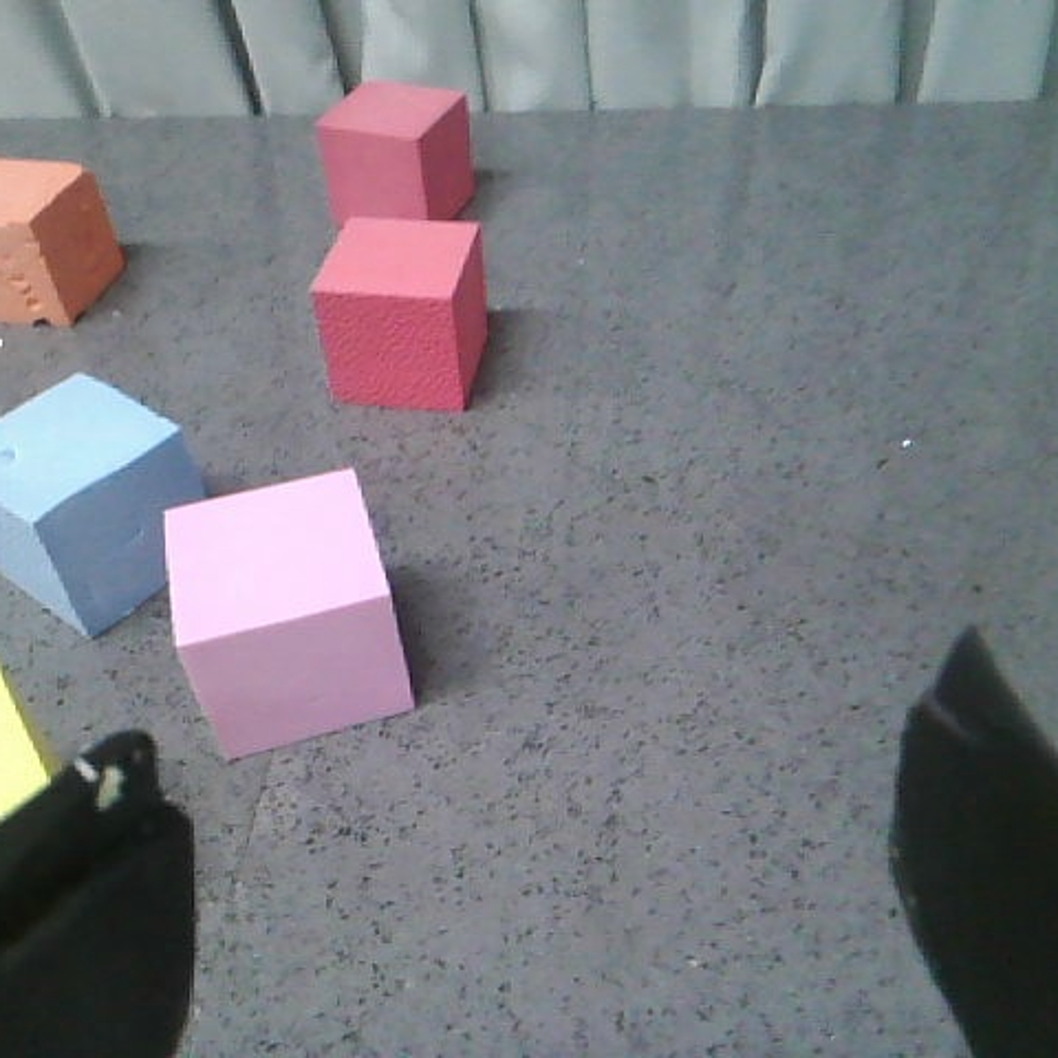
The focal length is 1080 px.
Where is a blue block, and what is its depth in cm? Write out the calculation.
Pixel: (65, 486)
Edges: (30, 402), (147, 596)
Size in the image = sqrt((147 - 30)**2 + (596 - 402)**2) = 227 px
Physical size ~ 8.2 cm
Distance = focal length * physical size / size in the image = 1080 * 8.2 / 227 = 39.0 cm
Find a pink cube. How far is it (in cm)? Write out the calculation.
Pixel: (281, 594)
Edges: (251, 493), (311, 735)
Size in the image = sqrt((311 - 251)**2 + (735 - 493)**2) = 249 px
Physical size ~ 8.0 cm
Distance = focal length * physical size / size in the image = 1080 * 8.0 / 249 = 34.7 cm
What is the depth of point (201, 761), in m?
0.35
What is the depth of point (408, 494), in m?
0.44
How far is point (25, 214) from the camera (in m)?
0.50
